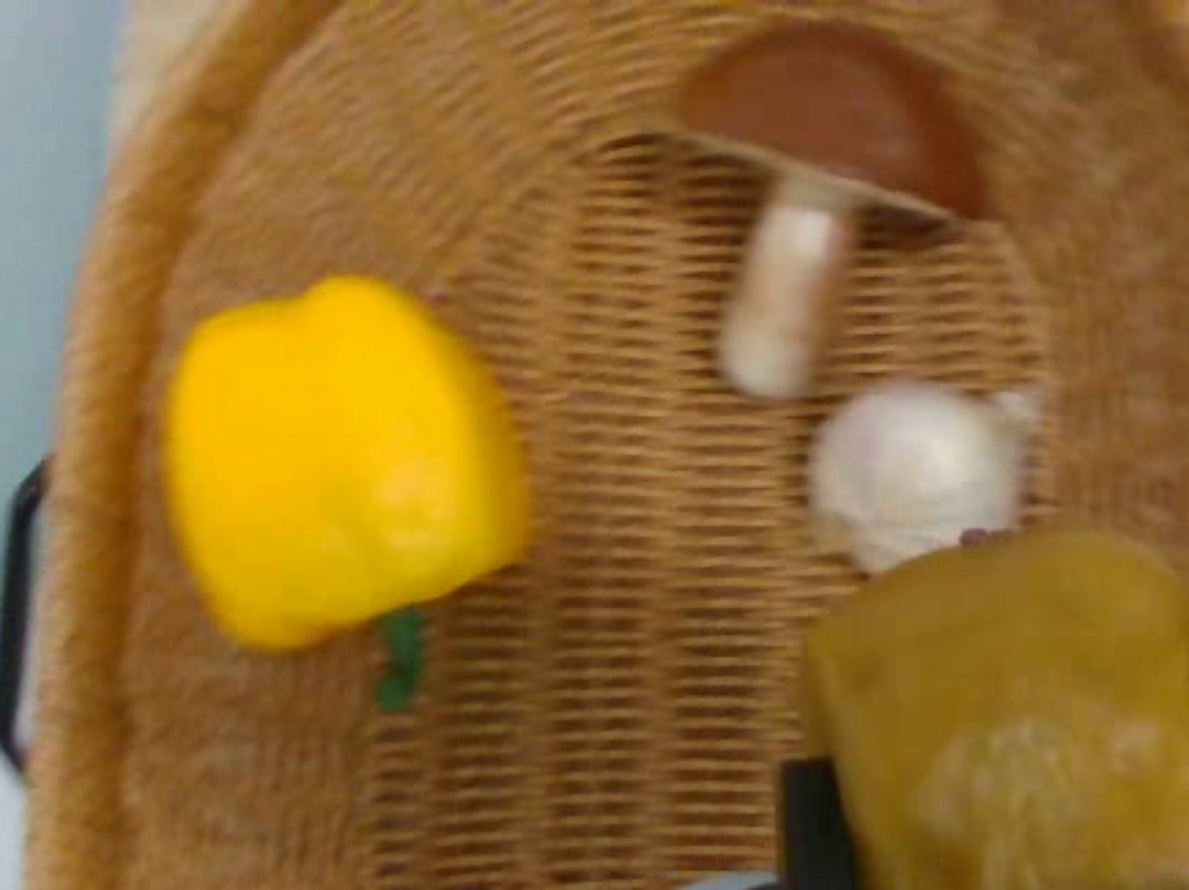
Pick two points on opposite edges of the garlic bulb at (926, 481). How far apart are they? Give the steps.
Physical span ≈ 4.7 cm
Edge pixels: (811, 469), (1020, 492)
Span in the image = √((1020 − 811)² + (492 − 469)²) = 210 px
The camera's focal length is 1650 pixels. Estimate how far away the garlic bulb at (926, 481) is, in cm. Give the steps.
Distance = focal length × physical span / span in the image = 1650 × 4.7 / 210 = 36.9 cm
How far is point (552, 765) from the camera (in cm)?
40.7
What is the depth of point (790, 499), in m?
0.41
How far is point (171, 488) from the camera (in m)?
0.36
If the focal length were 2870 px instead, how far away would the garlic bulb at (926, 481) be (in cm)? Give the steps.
Distance = focal length × physical span / span in the image = 2870 × 4.7 / 210 = 64.2 cm
